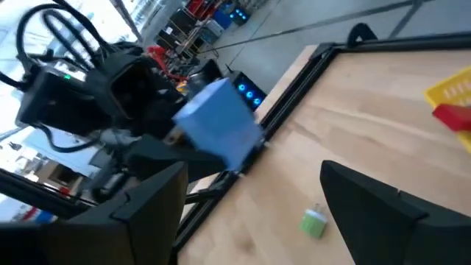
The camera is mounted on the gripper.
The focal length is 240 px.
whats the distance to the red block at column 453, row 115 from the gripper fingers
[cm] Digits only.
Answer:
26.8
